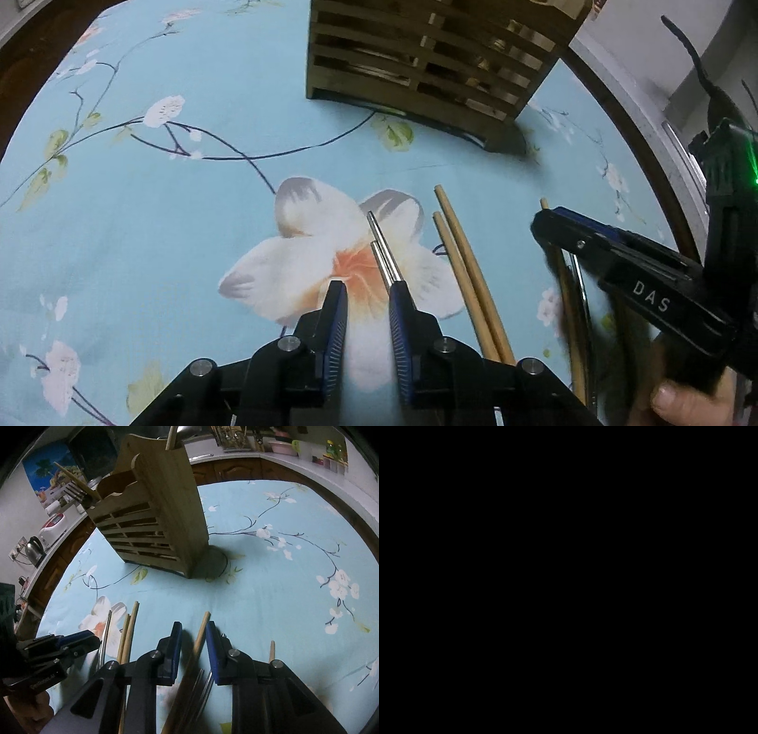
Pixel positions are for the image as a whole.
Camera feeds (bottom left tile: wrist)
greater camera distance (the spot at pixel (225, 642), the wooden chopstick located at (200, 634)) = the wooden chopstick located at (200, 634)
greater camera distance (the spot at pixel (164, 626), the spot at pixel (177, 581)) = the spot at pixel (177, 581)
depth of the spot at pixel (193, 609) = 14.3 centimeters
the spot at pixel (240, 588) z distance from camera = 14.1 centimeters
